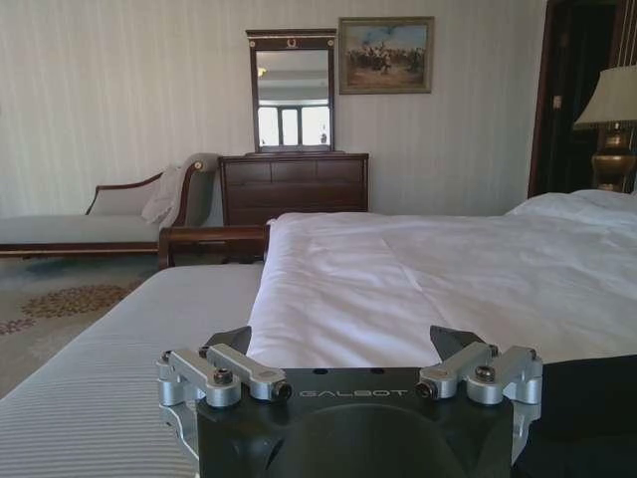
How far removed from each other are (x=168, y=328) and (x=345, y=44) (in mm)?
3048

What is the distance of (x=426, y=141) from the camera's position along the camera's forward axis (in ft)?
11.530

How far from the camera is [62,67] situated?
3281 millimetres

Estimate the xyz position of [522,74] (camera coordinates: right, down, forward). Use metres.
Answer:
(1.761, -1.495, 3.416)

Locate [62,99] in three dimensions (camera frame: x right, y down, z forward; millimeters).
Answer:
(-2224, -1250, 3335)

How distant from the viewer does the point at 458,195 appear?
11.896 feet

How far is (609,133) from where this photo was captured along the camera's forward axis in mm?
2311

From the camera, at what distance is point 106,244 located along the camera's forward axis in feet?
9.515

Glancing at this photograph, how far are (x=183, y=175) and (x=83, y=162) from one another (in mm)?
1341

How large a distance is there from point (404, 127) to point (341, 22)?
3.363 feet

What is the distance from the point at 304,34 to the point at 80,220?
2.369m

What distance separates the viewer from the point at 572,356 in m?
0.504

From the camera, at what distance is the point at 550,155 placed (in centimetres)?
342.5

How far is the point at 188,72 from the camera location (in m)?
3.327

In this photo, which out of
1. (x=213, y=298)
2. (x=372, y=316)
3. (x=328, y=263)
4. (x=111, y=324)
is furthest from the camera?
(x=213, y=298)

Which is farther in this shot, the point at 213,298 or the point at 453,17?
the point at 453,17

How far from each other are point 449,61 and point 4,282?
154.80 inches

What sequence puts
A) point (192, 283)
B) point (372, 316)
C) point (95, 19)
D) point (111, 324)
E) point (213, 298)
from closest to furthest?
point (372, 316)
point (111, 324)
point (213, 298)
point (192, 283)
point (95, 19)

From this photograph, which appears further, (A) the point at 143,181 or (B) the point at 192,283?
(A) the point at 143,181

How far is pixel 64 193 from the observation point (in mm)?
3506

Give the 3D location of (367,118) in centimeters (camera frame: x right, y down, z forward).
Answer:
(41.1, -111.5, 345.4)

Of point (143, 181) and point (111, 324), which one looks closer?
point (111, 324)

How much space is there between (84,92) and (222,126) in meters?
1.204
